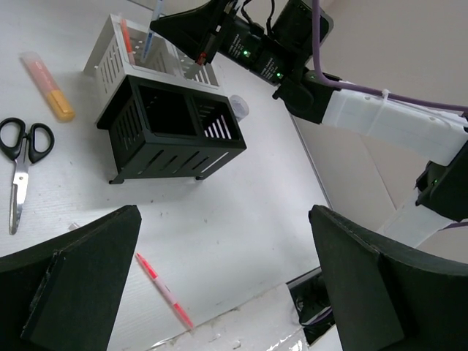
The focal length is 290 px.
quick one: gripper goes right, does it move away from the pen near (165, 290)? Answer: Yep
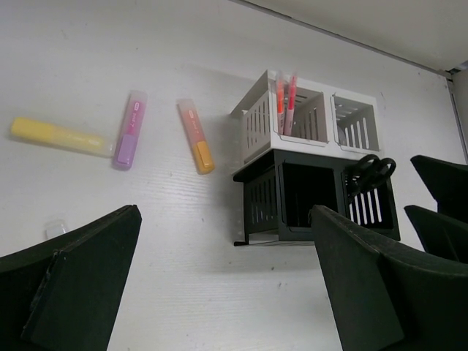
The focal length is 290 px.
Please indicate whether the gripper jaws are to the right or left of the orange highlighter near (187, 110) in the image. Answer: Right
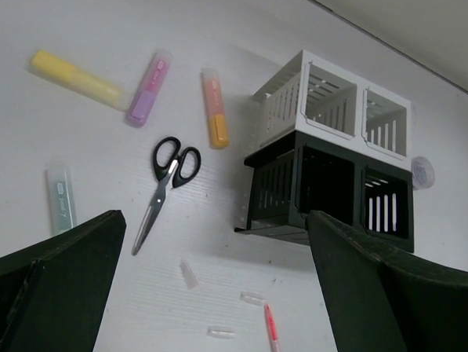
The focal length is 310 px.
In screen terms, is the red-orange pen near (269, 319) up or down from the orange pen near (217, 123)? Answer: Down
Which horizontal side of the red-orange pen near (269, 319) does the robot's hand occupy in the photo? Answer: Left
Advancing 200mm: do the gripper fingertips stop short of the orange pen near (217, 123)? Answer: Yep
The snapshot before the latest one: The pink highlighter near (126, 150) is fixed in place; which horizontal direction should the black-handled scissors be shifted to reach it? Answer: Left
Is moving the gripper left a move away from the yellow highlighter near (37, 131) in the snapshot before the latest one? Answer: Nope
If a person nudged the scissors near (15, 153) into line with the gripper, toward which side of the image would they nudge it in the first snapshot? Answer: Right
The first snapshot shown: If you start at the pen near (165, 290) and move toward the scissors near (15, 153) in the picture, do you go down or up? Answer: Up
